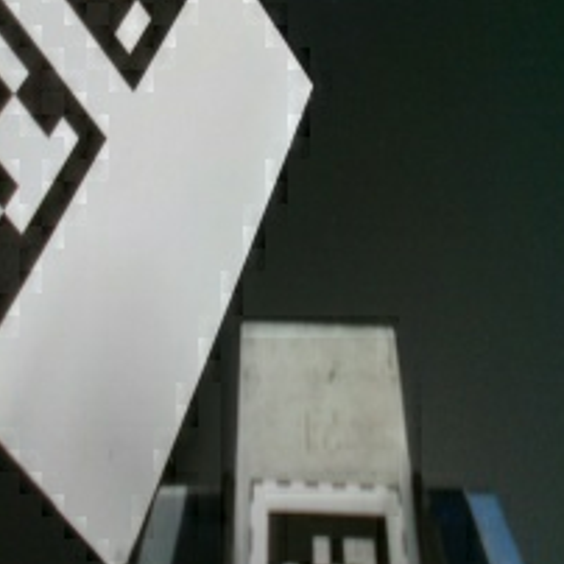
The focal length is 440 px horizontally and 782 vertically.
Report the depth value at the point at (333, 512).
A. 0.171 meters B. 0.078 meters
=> B
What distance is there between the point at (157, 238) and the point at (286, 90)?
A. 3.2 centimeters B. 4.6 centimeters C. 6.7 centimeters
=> C
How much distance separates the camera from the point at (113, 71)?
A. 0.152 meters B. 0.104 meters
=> A
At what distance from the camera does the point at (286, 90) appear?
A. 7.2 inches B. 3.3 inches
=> A
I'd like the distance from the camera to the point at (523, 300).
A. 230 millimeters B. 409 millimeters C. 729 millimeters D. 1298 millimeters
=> A
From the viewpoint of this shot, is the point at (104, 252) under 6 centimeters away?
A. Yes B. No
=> B
